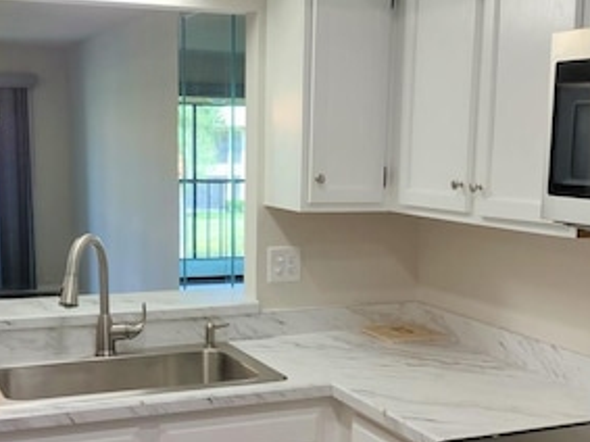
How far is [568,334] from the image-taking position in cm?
250

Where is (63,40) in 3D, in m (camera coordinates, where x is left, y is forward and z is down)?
(1.55, 6.36, -1.19)

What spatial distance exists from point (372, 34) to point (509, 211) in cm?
75

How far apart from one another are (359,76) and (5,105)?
4545mm

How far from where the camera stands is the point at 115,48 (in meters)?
5.58

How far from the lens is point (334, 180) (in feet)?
8.95

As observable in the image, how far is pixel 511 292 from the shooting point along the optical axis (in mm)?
2732

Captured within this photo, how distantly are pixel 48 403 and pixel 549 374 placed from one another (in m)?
1.33

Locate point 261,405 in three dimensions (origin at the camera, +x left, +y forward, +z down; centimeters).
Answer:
(9, 239, 48)

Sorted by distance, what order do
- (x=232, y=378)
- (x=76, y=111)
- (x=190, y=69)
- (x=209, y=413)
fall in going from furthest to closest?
(x=76, y=111), (x=190, y=69), (x=232, y=378), (x=209, y=413)

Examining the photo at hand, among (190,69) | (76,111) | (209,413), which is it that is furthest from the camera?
(76,111)

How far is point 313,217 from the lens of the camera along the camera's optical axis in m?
3.07

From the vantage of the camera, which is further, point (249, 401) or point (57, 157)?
point (57, 157)

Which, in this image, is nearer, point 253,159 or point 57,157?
point 253,159

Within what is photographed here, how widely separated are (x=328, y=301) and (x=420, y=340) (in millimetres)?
350

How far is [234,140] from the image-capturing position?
4706 millimetres

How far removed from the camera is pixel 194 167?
5284mm

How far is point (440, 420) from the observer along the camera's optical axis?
2.10 metres

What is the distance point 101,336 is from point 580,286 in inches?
53.7

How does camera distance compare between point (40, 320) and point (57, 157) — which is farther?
point (57, 157)

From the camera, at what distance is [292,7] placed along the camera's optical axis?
2.74 m

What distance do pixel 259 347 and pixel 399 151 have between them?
73 centimetres

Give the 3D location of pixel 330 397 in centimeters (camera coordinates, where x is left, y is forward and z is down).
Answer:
(-9, 246, 47)
